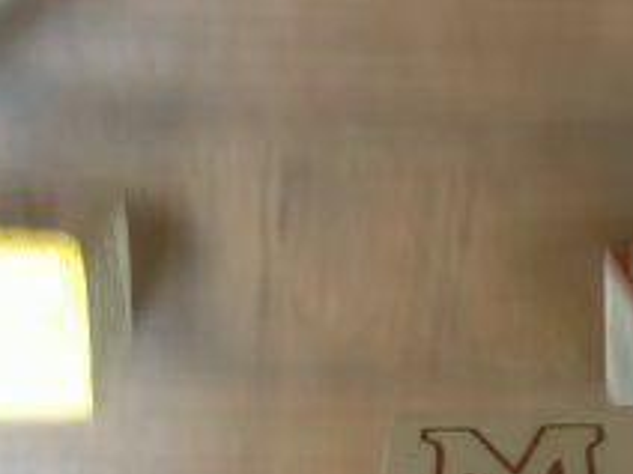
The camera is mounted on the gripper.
| pixel of the yellow cube | (4, 320) |
| the surface at (398, 174) camera distance (metres) | 0.194 |
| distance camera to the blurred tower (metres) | Not in this picture. |
